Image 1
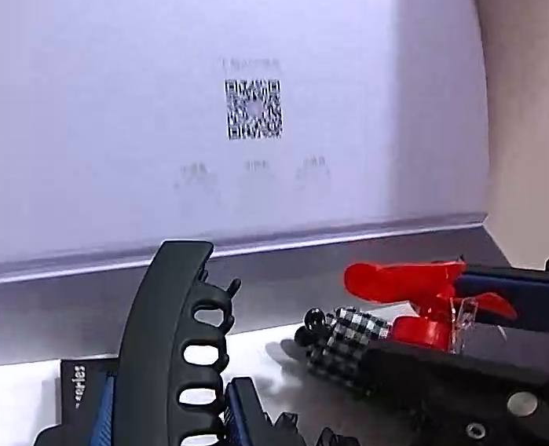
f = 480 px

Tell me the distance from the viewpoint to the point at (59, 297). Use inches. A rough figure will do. Around 6 inches.
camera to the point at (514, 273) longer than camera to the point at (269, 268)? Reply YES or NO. NO.
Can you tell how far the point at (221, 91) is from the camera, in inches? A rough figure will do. Around 6 inches.
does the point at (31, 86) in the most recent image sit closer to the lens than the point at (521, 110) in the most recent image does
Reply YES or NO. YES.
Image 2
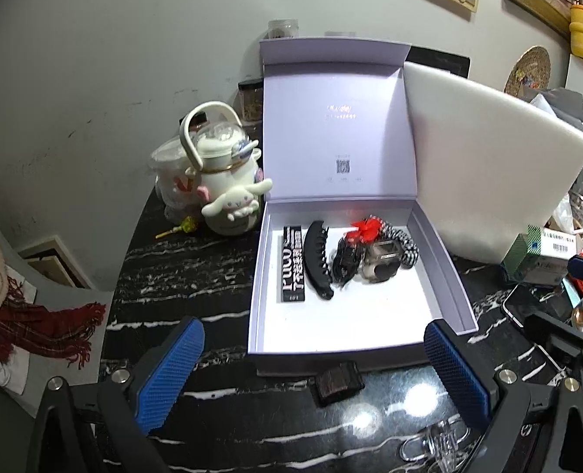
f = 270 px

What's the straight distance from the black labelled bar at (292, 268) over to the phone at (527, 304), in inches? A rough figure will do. Around 13 inches.
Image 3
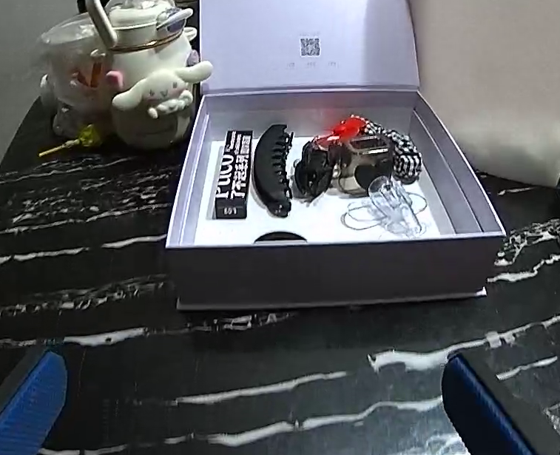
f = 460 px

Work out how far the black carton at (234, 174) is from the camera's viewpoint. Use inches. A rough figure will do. Around 15 inches.
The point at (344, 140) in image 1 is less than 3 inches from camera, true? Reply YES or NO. NO.
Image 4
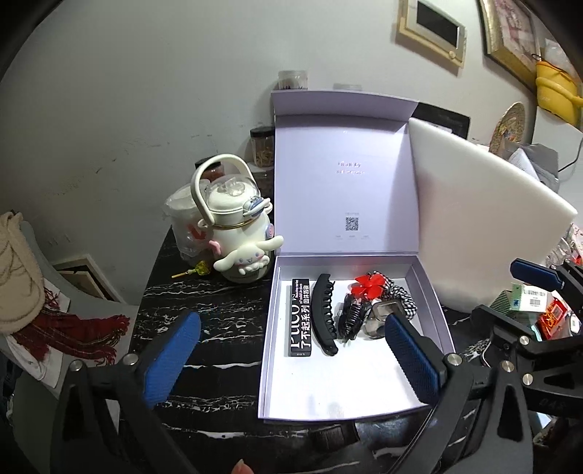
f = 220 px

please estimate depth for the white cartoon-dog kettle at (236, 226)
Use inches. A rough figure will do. Around 11 inches.
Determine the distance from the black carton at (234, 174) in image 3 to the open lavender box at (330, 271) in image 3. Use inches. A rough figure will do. Around 6 inches.
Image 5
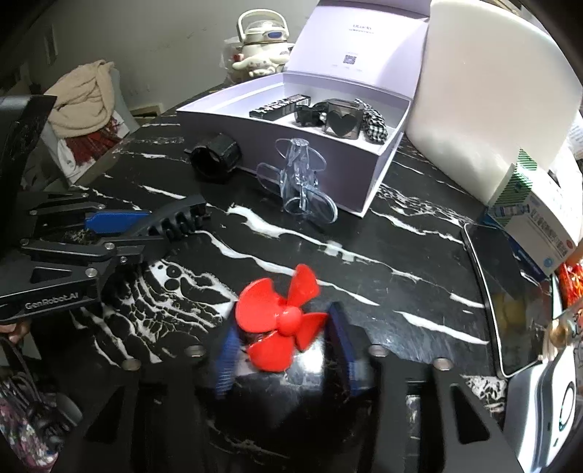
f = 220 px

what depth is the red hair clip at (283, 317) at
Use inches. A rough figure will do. Around 4 inches.
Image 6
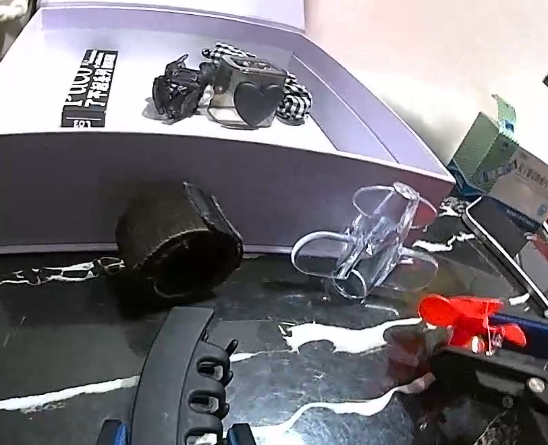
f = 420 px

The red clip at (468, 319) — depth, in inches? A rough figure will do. Around 6 inches.
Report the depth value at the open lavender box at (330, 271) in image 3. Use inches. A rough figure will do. Around 11 inches.
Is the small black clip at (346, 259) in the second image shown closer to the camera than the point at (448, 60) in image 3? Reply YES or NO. YES.
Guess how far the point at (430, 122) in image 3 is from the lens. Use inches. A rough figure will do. Around 16 inches.
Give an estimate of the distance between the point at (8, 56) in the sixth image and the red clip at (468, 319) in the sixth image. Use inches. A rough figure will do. Around 10 inches.
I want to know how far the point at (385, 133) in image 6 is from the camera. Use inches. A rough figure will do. Around 10 inches.
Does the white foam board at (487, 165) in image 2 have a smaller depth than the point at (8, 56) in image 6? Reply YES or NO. NO.
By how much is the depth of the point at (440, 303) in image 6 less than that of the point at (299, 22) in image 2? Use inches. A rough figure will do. 10 inches.
